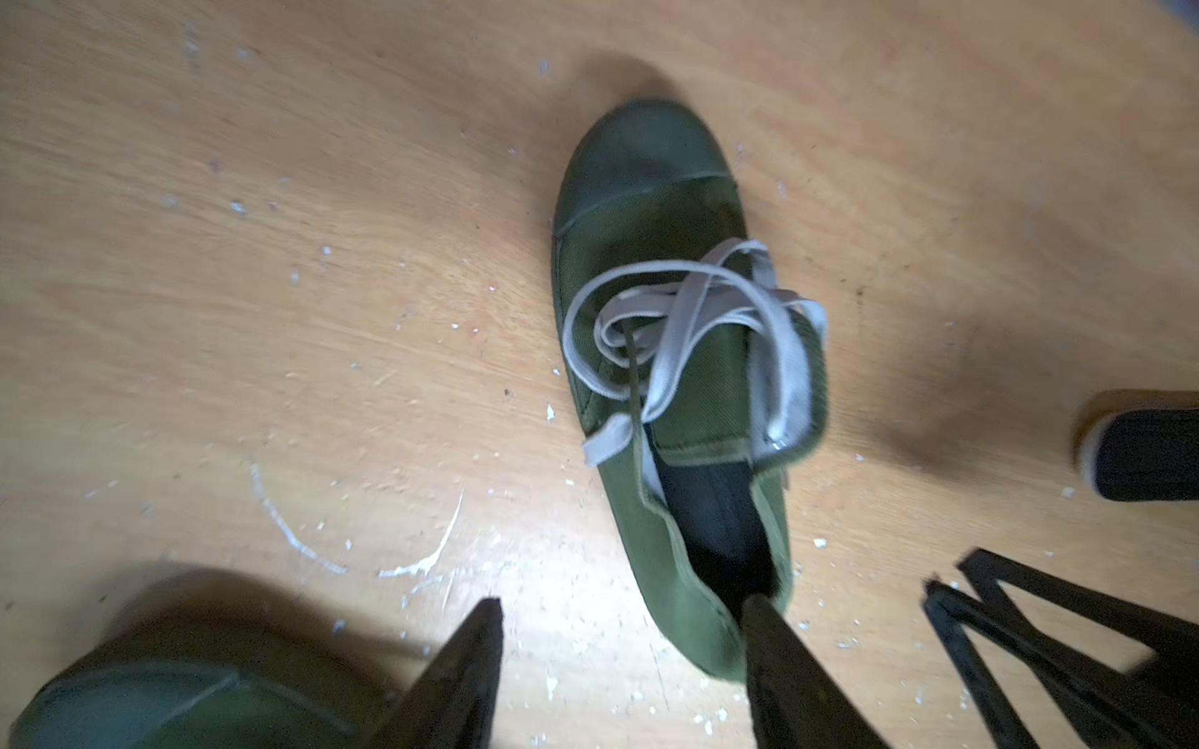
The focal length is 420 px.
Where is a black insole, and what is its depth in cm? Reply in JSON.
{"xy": [709, 503], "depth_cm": 18.6}
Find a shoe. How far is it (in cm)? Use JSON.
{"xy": [697, 419], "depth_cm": 17.8}
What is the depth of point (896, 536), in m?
0.288
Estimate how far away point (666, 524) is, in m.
0.185
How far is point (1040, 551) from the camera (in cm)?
31.8
